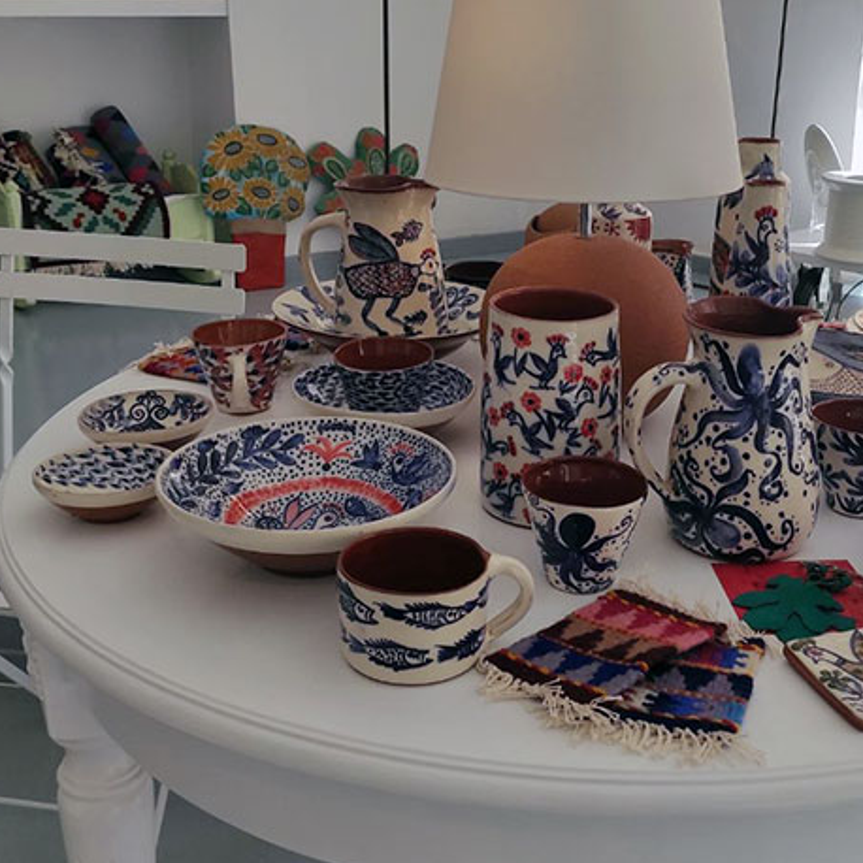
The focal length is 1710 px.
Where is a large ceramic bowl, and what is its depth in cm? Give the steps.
Pixel: (304, 485)
Endpoints: (161, 500), (451, 473)
Size in the image = √((451 − 161)² + (500 − 473)²) = 291 px
Actual size ≈ 26.0 cm
Depth = focal length × actual size / size in the image = 1710 × 26.0 / 291 = 152.8 cm
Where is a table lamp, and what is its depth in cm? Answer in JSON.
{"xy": [590, 102], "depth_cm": 154.5}
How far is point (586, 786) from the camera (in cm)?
121.5
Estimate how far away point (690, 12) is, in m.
1.567
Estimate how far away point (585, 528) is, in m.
1.396
